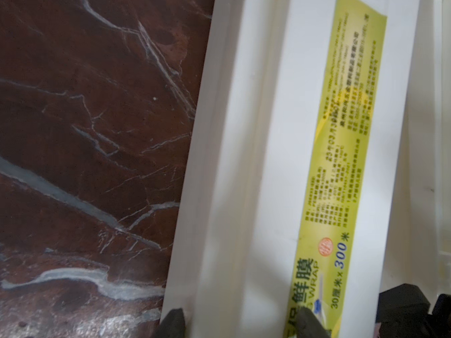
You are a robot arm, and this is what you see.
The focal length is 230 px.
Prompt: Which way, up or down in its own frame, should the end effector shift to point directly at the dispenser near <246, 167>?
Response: up

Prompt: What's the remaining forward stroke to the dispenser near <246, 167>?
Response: 2.3 centimetres

